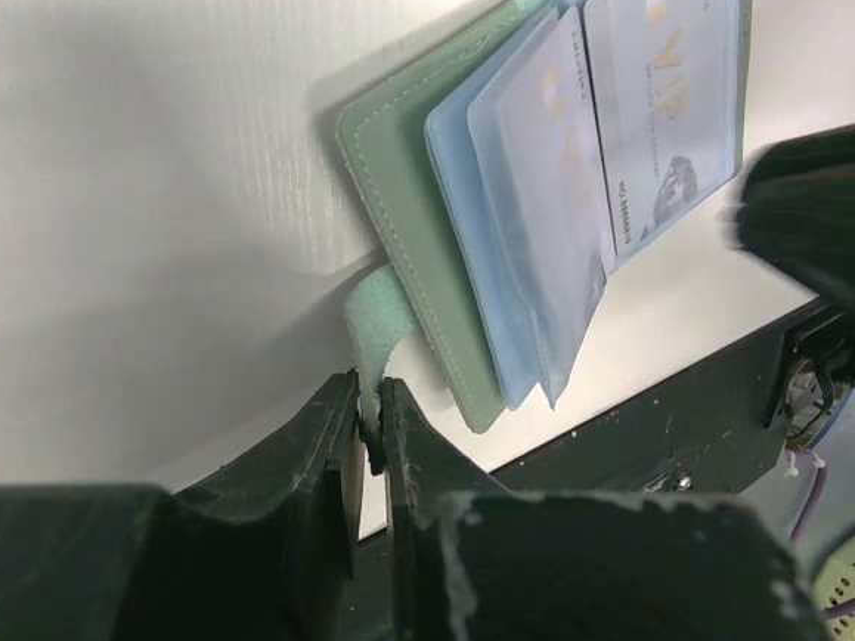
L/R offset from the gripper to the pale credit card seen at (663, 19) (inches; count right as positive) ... +3.3
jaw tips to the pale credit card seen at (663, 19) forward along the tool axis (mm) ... 92
